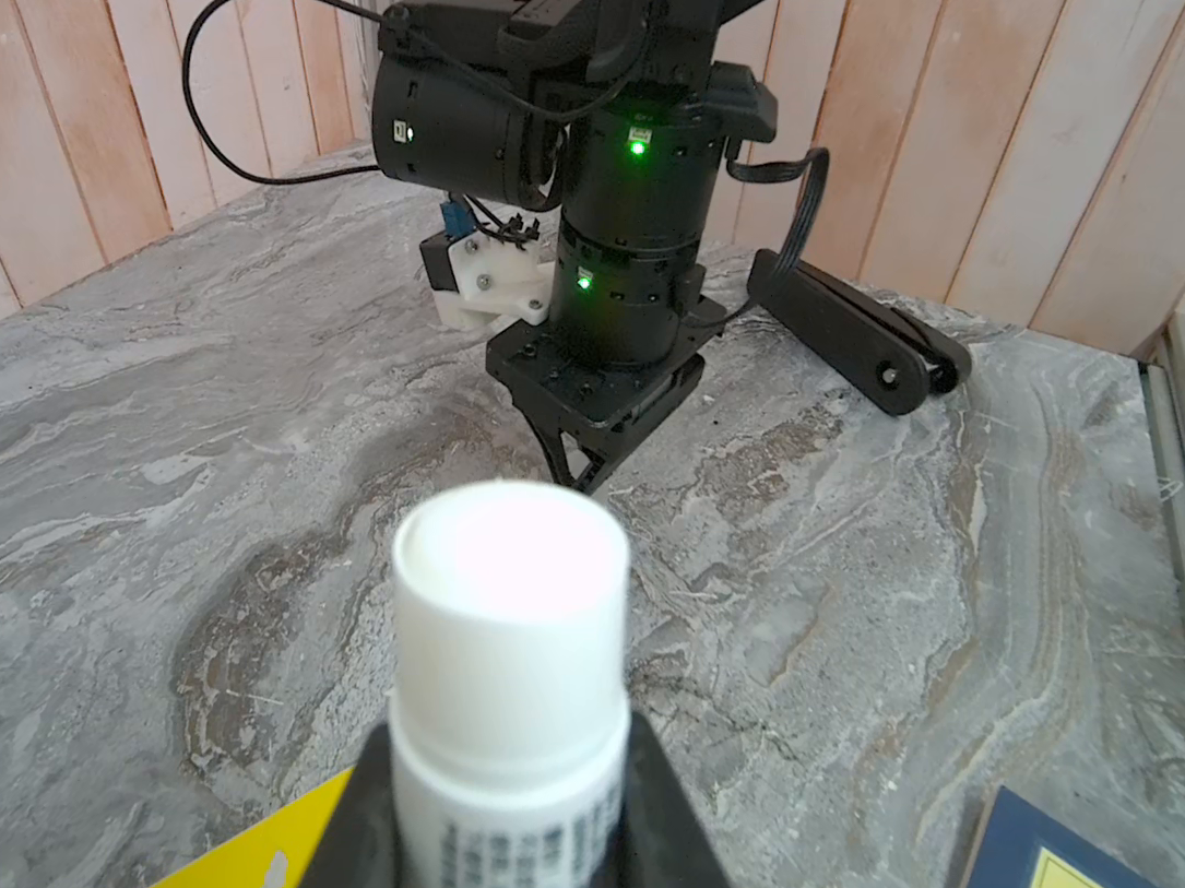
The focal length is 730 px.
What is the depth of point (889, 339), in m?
0.46
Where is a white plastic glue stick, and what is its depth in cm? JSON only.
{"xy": [508, 706], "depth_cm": 6.8}
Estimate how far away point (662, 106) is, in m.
0.25
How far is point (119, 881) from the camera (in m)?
0.26
